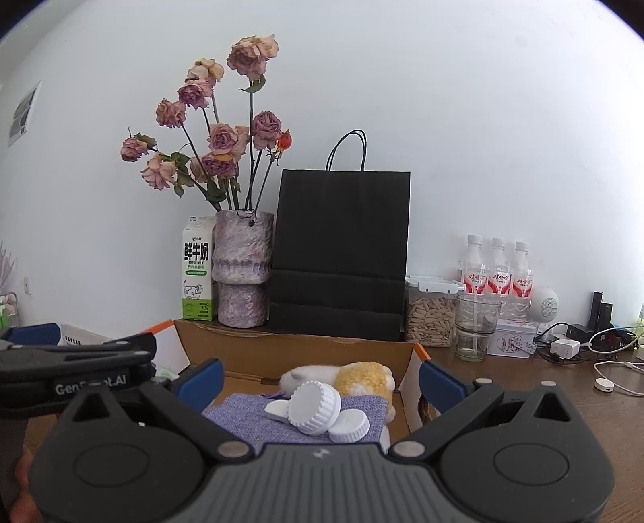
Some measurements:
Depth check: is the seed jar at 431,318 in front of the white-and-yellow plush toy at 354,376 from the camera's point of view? No.
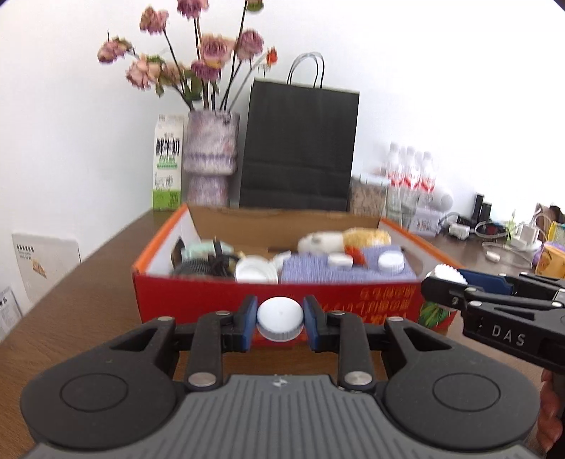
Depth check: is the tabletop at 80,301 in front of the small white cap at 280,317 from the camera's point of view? No.
